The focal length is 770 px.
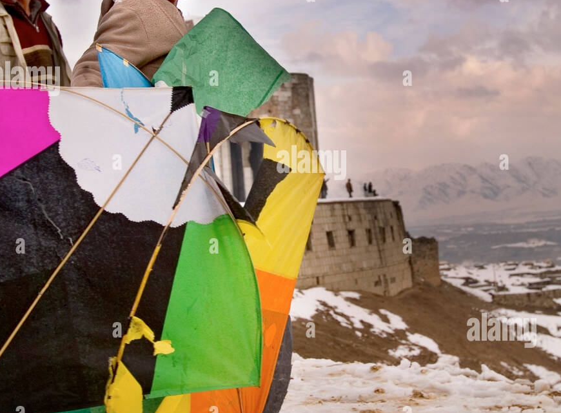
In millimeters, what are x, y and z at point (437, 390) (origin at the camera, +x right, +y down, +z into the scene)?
(1302, 1527, 6340)

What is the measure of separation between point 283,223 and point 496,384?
4055 millimetres

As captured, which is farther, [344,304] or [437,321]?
[437,321]

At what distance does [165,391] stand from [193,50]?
1.45 metres

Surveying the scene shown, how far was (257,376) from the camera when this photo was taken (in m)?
2.90

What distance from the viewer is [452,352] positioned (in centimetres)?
2199

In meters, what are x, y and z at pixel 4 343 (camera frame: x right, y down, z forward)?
(-0.98, 0.49, 2.78)

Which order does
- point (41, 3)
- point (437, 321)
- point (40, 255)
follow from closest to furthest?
1. point (40, 255)
2. point (41, 3)
3. point (437, 321)

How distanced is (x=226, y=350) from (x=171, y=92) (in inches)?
40.9

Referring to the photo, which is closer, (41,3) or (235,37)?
(235,37)

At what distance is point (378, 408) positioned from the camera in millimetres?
5346

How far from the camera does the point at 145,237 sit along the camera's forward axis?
2.92 meters

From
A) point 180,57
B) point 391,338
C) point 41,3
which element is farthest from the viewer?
point 391,338

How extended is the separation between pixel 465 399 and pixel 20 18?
416 cm

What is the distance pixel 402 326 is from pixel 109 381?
20.7 metres

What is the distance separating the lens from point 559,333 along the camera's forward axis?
111 ft

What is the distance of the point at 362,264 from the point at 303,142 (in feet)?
86.4

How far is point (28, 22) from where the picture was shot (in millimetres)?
4001

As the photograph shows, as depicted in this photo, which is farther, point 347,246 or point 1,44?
point 347,246

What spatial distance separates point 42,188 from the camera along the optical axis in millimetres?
2905

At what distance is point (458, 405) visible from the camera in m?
5.61

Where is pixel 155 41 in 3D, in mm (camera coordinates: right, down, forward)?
(-550, -723, 3378)

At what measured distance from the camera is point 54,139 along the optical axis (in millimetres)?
2983
